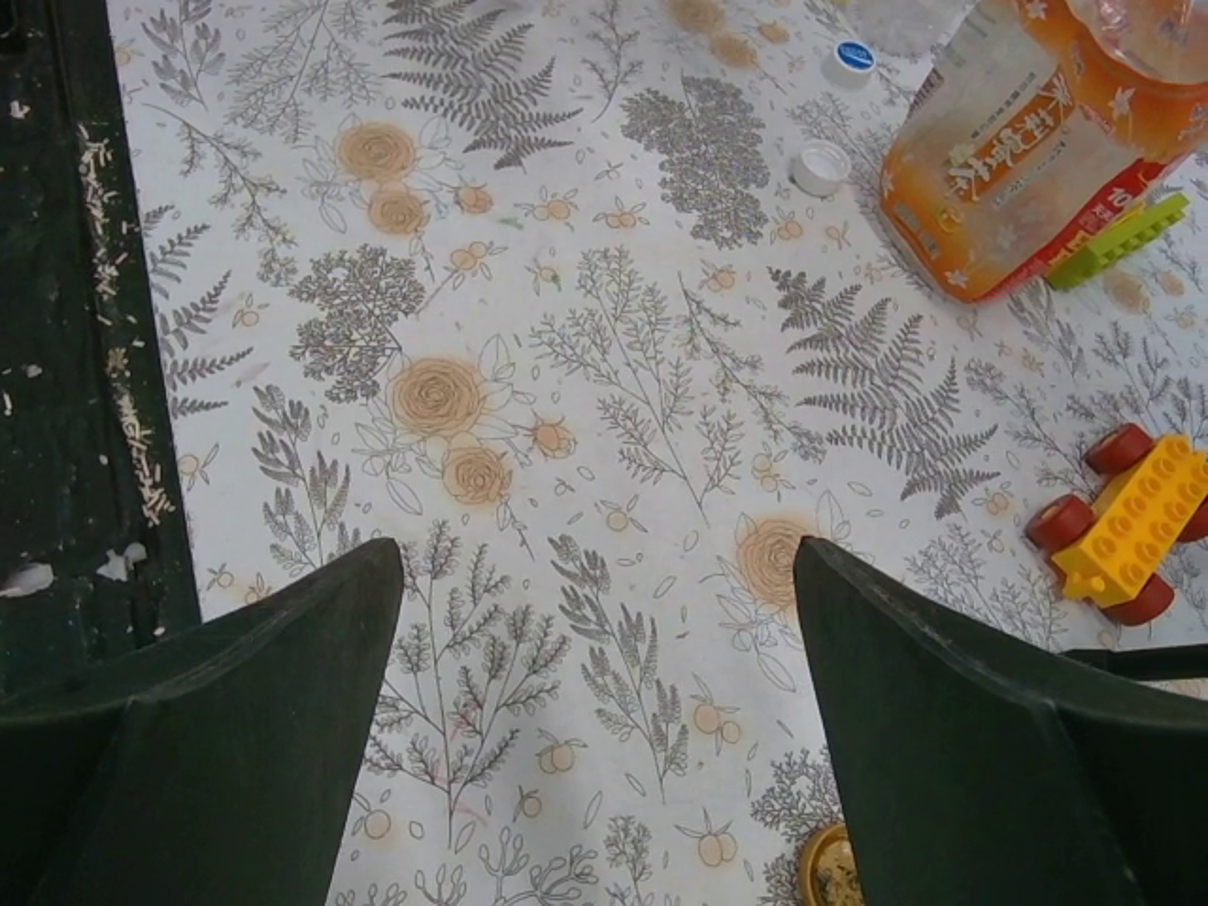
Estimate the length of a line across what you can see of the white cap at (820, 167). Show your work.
Actual size ≈ 3.0 cm
Edge pixels: (801, 151), (840, 184)
Apparent size = √((840 - 801)² + (184 - 151)²) = 51 px
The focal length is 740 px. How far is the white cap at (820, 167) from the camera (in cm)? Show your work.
Distance from the camera = focal length · actual size / apparent size = 740 · 3.0 / 51 = 43.5 cm
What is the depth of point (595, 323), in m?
0.364
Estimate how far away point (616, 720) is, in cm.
29.1
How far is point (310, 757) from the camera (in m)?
0.106
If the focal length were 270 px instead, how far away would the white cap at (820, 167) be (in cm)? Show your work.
Distance from the camera = focal length · actual size / apparent size = 270 · 3.0 / 51 = 15.9 cm
